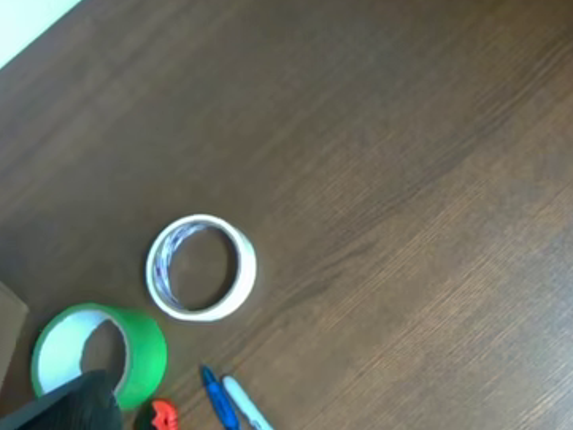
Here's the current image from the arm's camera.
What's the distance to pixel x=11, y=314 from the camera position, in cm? The range from the camera to pixel x=11, y=314 is 51.2 cm.
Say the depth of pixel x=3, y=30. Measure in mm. Pixel x=3, y=30 lies at roughly 577 mm from the camera.
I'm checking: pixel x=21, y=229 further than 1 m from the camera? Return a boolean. false
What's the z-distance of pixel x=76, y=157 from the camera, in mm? In this image, the depth of pixel x=76, y=157 is roughly 550 mm.
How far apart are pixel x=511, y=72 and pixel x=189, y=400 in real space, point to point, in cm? Going straight from pixel x=511, y=72 to pixel x=189, y=400 covers 40.6 cm.
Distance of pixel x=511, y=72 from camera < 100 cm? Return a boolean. true
